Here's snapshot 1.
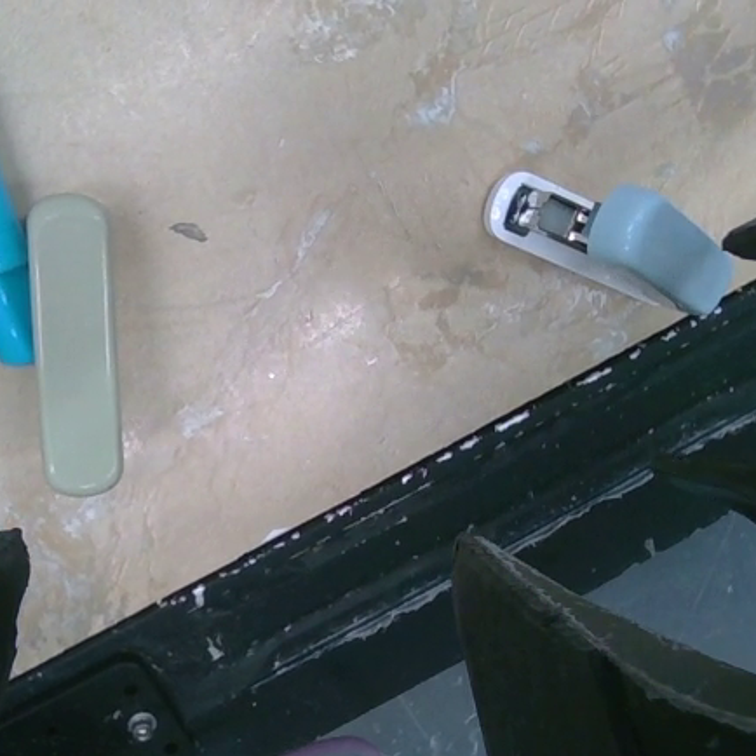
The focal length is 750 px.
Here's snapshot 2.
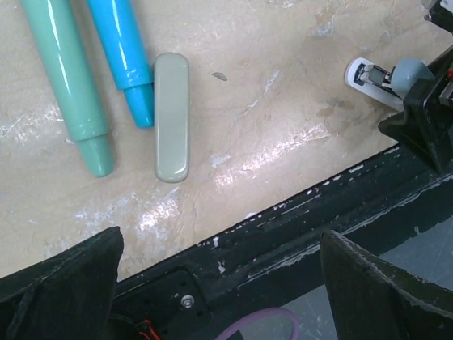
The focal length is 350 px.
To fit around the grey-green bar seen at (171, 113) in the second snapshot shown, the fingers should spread 2.7 cm.
